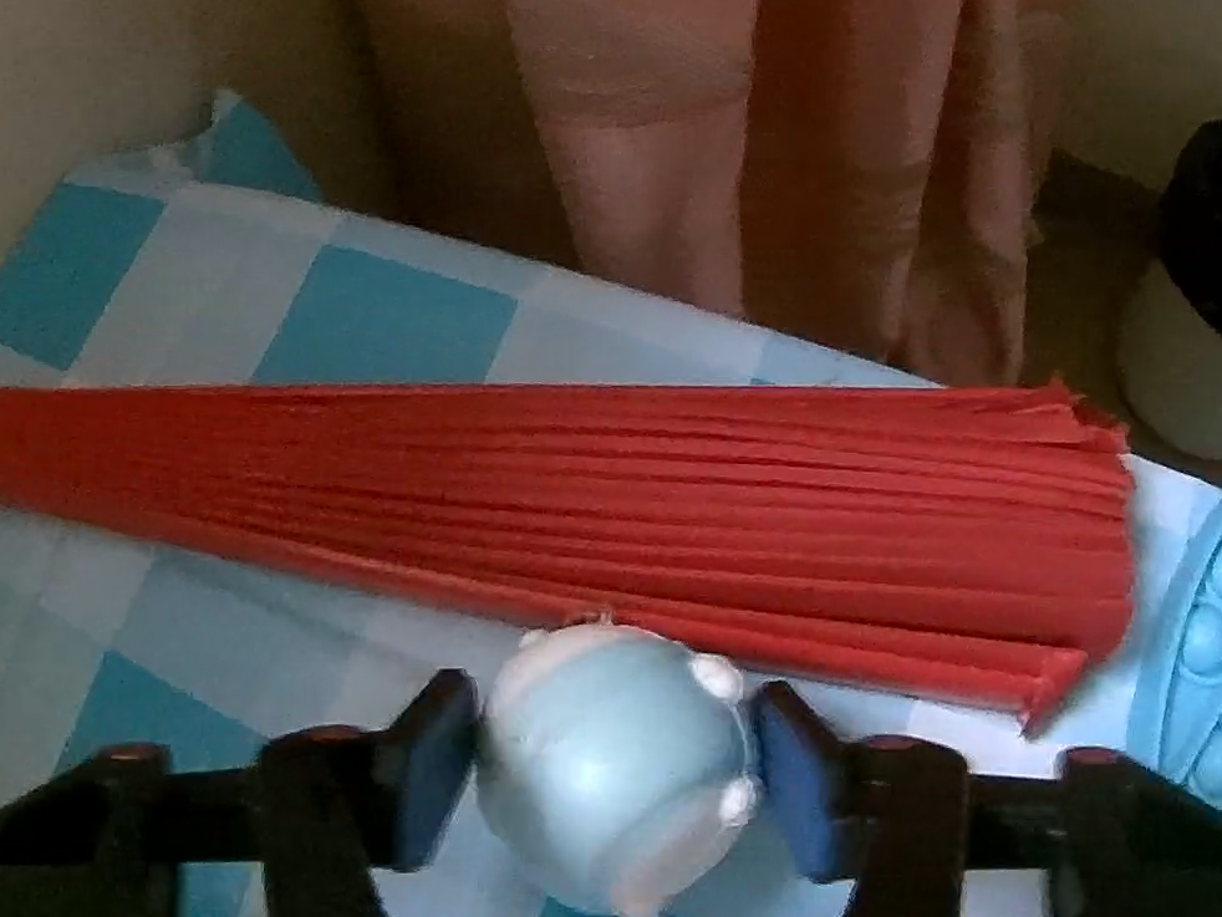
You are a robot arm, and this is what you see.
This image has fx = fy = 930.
> If a pointer moved straight across the picture from right to left, would it pass the red fan at [935, 541] before the round pale-blue plush toy at [617, 772]?
Yes.
> If the round pale-blue plush toy at [617, 772] were pushed toward the right edge of the photo, would it get horizontally farther from the red fan at [935, 541]?
No.
> Trimming the image upward from its lower edge, which of the red fan at [935, 541] or the round pale-blue plush toy at [617, 772] is the last to be trimmed off?
The red fan.
